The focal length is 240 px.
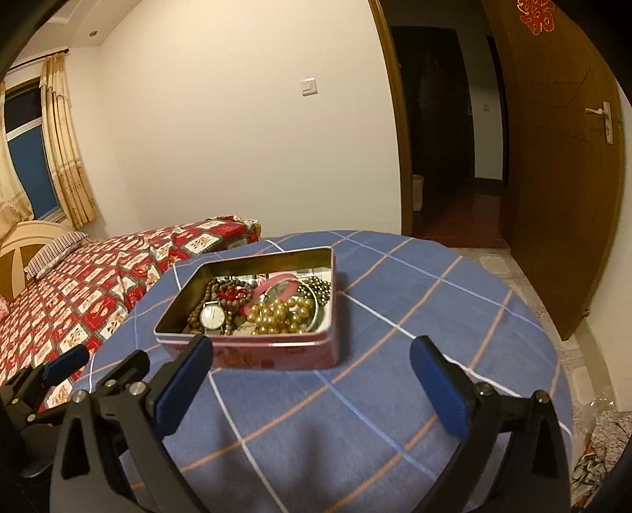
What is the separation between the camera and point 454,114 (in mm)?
1941

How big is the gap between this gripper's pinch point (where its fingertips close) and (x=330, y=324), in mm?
63

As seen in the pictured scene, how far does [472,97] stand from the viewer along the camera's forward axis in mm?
1747

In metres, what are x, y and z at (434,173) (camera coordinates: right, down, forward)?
(1.476, -1.128, 2.407)

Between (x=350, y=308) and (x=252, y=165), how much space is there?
1.368 m

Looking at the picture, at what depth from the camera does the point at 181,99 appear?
3.909 ft

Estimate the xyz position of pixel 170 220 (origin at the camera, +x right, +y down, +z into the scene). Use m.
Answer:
(-1.181, -0.416, 1.801)

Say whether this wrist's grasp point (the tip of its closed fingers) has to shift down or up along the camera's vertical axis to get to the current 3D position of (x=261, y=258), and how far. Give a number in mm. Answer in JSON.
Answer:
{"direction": "up", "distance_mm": 52}

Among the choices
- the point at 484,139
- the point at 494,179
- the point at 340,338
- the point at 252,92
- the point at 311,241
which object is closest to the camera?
the point at 340,338

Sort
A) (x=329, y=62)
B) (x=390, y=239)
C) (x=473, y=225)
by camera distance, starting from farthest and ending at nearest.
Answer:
(x=473, y=225), (x=329, y=62), (x=390, y=239)

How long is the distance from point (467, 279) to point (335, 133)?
118.2cm

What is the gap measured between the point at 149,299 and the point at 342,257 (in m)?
0.325

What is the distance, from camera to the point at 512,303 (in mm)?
194

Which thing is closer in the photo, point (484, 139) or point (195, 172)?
point (195, 172)

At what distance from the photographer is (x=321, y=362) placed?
201 millimetres

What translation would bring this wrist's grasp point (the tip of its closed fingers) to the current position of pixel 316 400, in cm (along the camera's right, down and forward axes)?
(0.6, 7.3, 5.1)

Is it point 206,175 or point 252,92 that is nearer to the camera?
point 252,92

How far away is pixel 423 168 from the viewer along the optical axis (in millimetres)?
2420

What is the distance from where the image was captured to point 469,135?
6.625 ft

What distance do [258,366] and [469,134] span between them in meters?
3.094

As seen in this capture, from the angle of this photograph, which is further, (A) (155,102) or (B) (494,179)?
(B) (494,179)

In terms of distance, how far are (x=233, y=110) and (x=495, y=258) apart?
1857 mm

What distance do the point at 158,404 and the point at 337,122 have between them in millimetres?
1368

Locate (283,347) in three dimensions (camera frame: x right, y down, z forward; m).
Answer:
(-0.021, 0.065, 0.194)

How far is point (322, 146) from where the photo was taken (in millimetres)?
1224

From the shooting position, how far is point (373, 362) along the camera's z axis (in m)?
0.201

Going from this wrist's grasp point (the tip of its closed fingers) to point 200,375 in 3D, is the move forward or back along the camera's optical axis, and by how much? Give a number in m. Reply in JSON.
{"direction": "back", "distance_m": 0.034}
